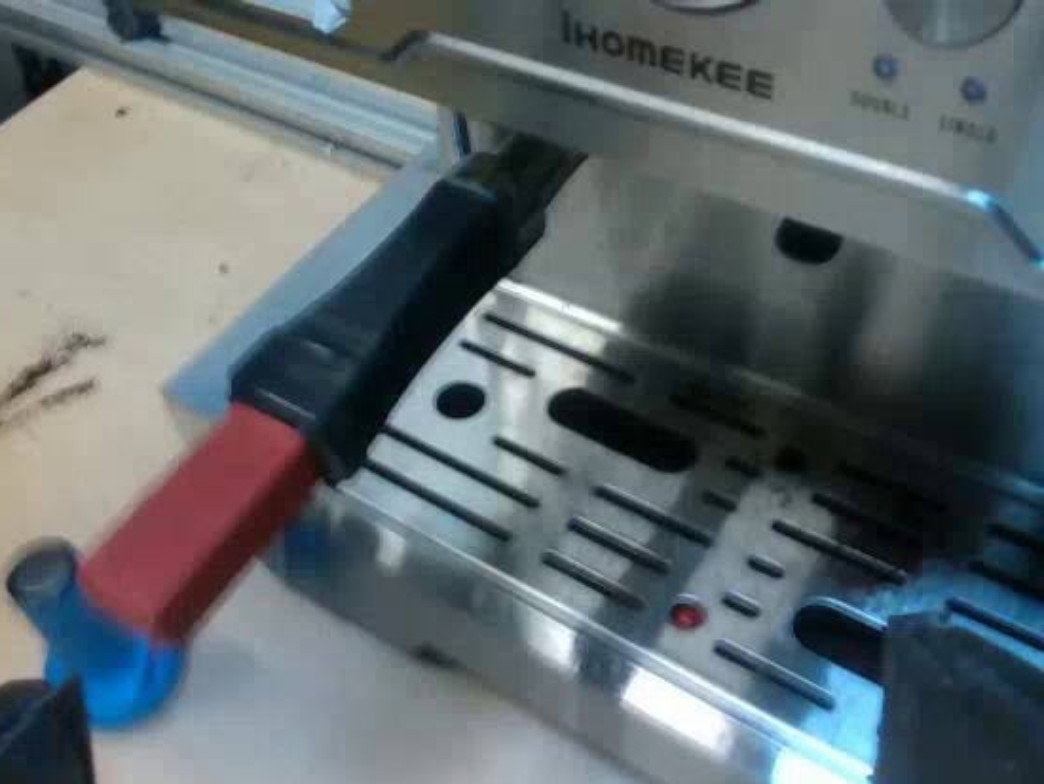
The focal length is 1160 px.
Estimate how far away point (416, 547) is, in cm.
38.1
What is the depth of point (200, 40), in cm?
64.4
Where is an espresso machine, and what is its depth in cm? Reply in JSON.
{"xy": [729, 435], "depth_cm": 39.1}
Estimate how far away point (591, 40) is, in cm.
20.5
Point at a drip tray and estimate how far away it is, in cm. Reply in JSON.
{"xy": [671, 555], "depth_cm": 36.5}
